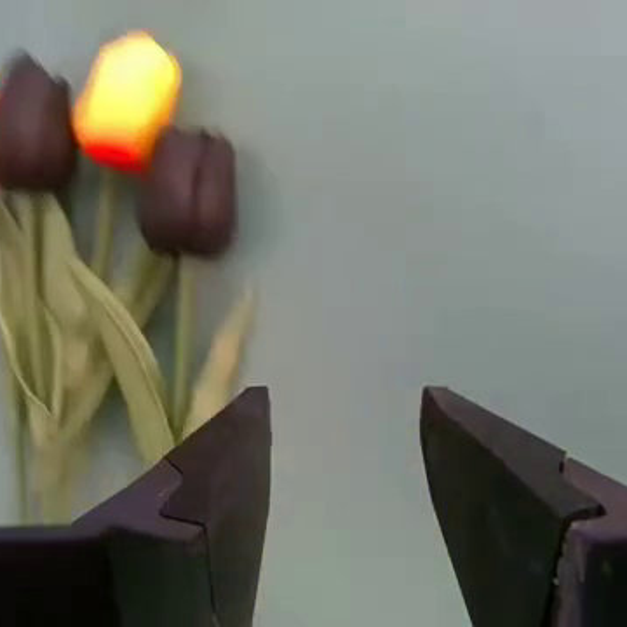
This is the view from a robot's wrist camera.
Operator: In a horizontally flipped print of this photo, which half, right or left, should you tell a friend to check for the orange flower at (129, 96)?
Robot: Right.
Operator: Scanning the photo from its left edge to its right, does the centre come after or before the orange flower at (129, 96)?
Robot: After.
